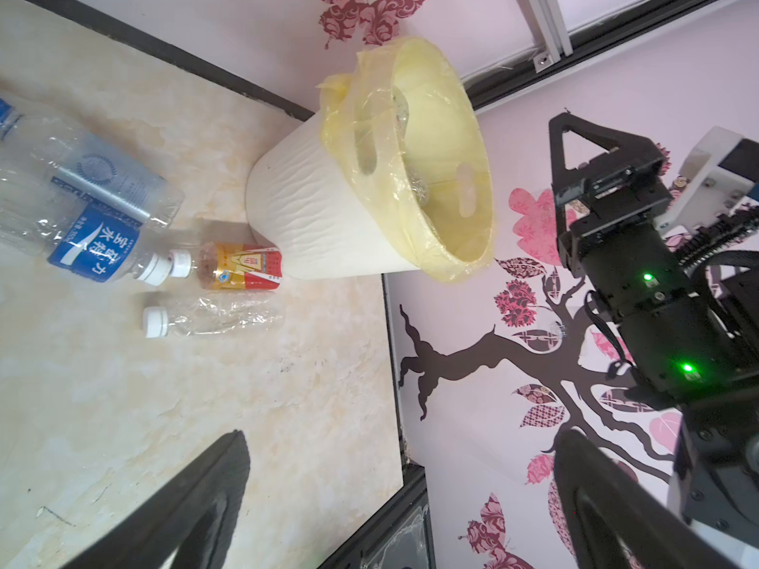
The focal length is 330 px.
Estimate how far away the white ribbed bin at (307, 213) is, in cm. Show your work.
Actual size ≈ 20.2 cm
Edges: (273, 148), (352, 276)
Size in the image = √((352 − 273)² + (276 − 148)²) = 150 px
Depth = focal length × actual size / size in the image = 330 × 20.2 / 150 = 44.4 cm
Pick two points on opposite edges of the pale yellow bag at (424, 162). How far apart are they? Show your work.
Actual size ≈ 27.7 cm
Edges: (357, 58), (488, 262)
Size in the image = √((488 − 357)² + (262 − 58)²) = 242 px
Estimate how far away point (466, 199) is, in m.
0.530
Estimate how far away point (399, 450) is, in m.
0.703
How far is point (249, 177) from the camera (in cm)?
50.6
